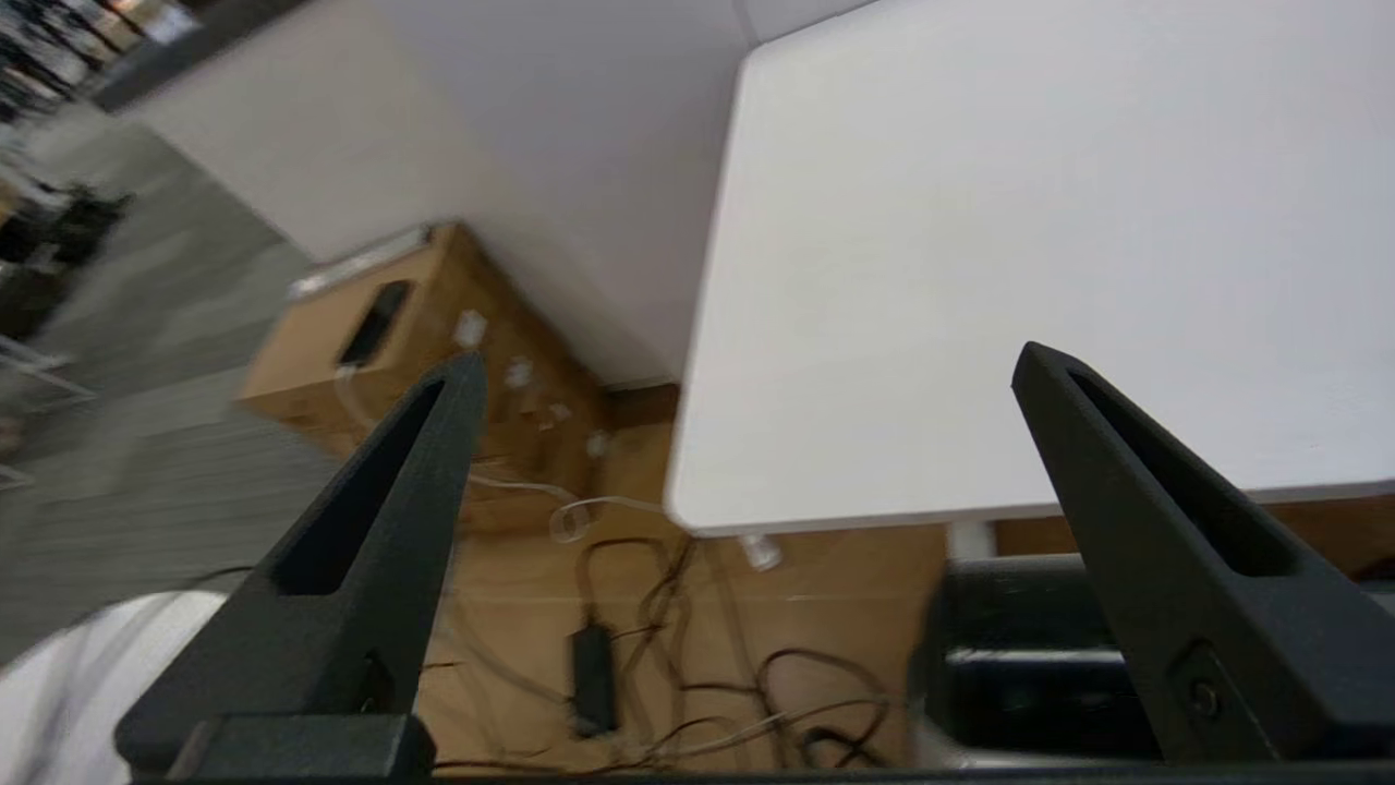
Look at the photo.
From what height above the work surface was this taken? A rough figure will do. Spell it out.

Forty centimetres.

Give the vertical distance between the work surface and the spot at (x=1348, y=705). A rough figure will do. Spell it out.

Thirty-two centimetres.

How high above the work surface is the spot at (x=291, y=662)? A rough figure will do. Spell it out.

Thirty-five centimetres.

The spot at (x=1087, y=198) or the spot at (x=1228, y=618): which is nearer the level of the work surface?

The spot at (x=1087, y=198).

